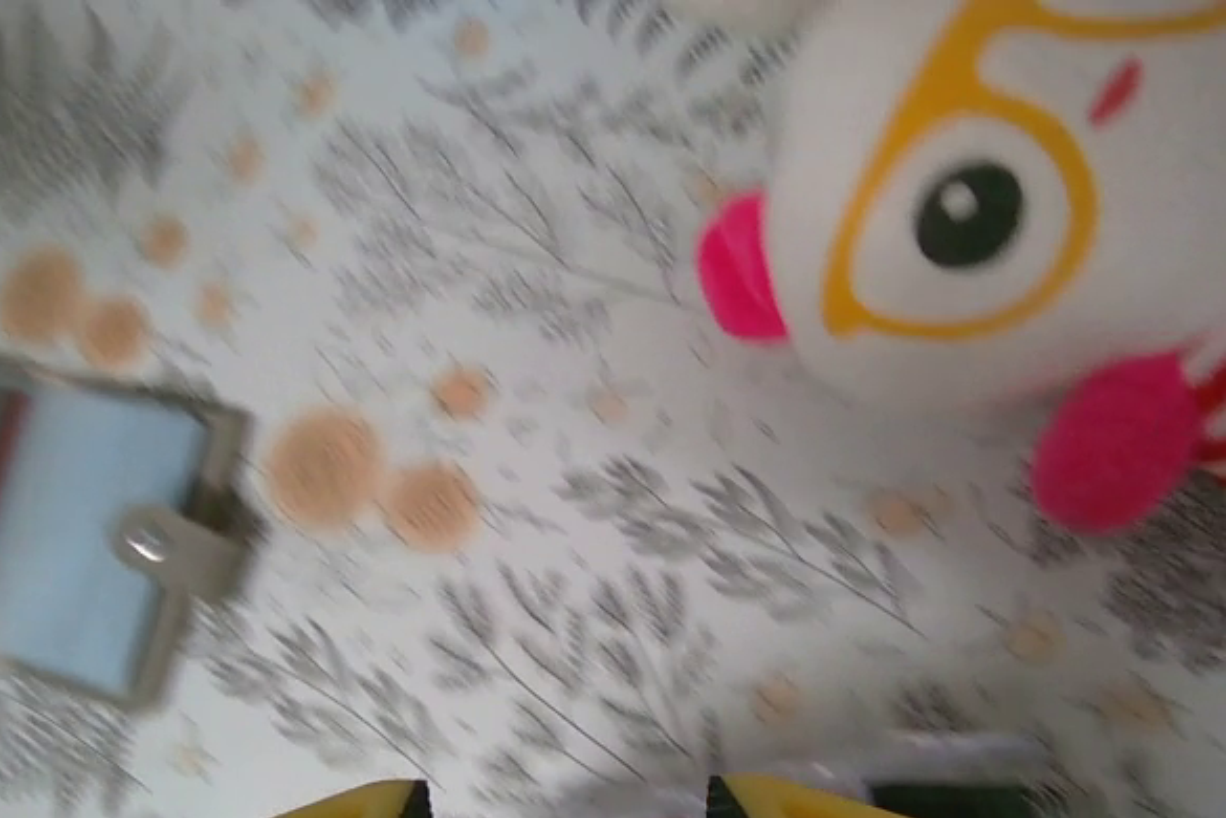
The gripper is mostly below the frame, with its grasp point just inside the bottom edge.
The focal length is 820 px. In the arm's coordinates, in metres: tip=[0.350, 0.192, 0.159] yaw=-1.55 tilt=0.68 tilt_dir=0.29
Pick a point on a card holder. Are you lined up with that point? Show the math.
Card holder: pixel (63, 514)
Spot straight below the gripper: (673, 736)
Error right in the image ≈ -0.206 m
Error up in the image ≈ 0.074 m
Image right, in the arm's axes = (cos(yaw), sin(yaw)) = (cos(-1.55), sin(-1.55)) = (0.021, -1.000)
Image up, in the arm's axes = (-sin(yaw), cos(yaw)) = (1.000, 0.021)
Move = error right × image right + error up × image up = -0.206 × (0.021, -1.000) + 0.074 × (1.000, 0.021) = (0.070, 0.208) m
Goal = tip + move = (0.350, 0.192) + (0.070, 0.208) = (0.420, 0.400) m
Length of the move = √(0.070² + 0.208²) = 0.219 m
Lined up (within 0.02 m)? 0.219 ≥ 0.02, so no
